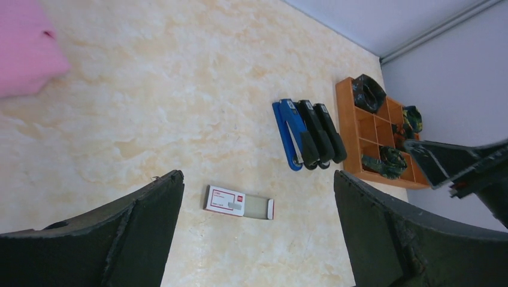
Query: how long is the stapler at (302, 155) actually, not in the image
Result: I'd put the stapler at (302, 155) at 14.5 centimetres.
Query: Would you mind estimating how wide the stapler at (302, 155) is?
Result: Probably around 6.0 centimetres.
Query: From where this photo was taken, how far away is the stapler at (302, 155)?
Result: The stapler at (302, 155) sits about 52.1 centimetres away.
